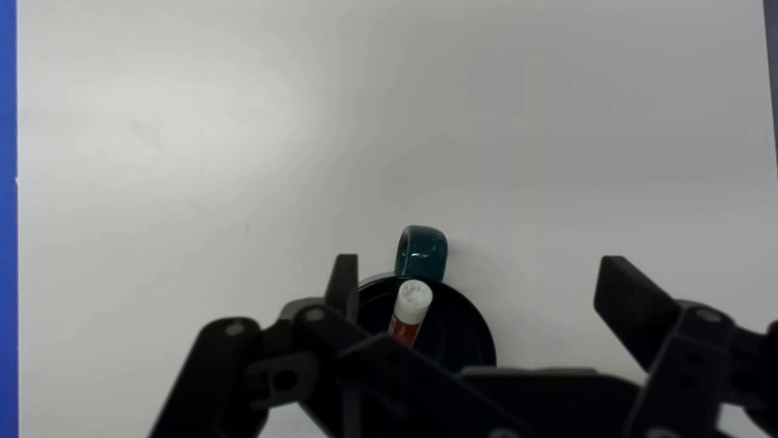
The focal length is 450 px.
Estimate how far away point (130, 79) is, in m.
0.333
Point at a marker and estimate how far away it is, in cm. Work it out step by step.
Location: (414, 295)
Edges: (394, 305), (423, 318)
Size in pixels = √((423 - 394)² + (318 - 305)²) = 32 px
Physical size ≈ 1.8 cm
Distance from the camera = focal length · physical size / size in pixels = 450 · 1.8 / 32 = 25.3 cm
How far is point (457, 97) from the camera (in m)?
0.355
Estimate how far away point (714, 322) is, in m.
0.112
